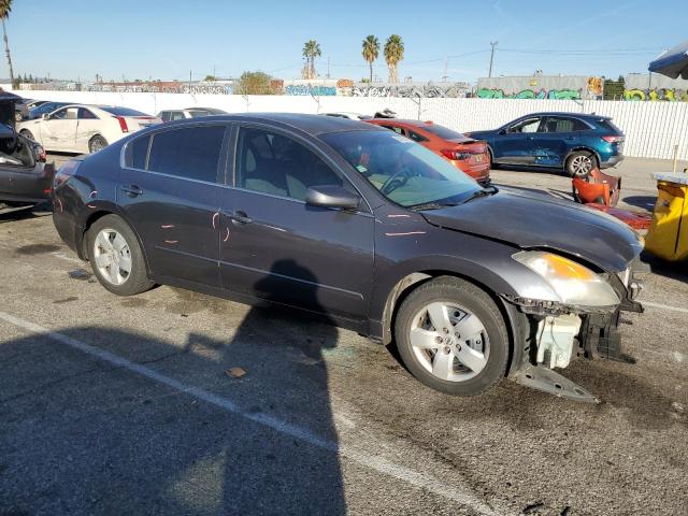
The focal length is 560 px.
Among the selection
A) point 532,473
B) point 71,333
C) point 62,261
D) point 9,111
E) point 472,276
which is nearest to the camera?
point 532,473

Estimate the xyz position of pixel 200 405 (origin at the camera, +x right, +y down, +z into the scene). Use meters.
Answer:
(-0.85, 0.87, 3.29)

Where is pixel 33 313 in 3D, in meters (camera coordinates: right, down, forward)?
(-2.60, 0.46, 4.66)

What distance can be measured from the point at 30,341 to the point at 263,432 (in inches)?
86.2

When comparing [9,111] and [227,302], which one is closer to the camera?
[227,302]

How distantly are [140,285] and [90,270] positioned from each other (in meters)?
1.30

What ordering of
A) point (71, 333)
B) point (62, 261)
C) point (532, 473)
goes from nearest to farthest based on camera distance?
point (532, 473)
point (71, 333)
point (62, 261)

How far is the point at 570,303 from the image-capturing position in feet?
10.2

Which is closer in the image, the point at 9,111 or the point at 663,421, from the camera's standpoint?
the point at 663,421

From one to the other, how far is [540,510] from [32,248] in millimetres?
6422

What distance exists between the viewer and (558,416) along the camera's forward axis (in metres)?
3.29

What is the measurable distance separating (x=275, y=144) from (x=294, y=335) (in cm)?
146

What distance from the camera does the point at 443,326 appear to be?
134 inches

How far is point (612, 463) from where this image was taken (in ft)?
9.35

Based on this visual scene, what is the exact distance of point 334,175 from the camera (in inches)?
151

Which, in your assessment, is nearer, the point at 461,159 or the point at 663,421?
the point at 663,421

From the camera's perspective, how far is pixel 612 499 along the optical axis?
2.58 metres

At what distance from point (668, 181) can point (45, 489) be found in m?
6.67

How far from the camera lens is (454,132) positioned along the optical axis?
38.2ft

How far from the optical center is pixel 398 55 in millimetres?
72438

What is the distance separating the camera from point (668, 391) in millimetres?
3566

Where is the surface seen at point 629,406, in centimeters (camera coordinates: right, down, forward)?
(174, 91, 339)

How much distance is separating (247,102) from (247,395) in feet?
98.1
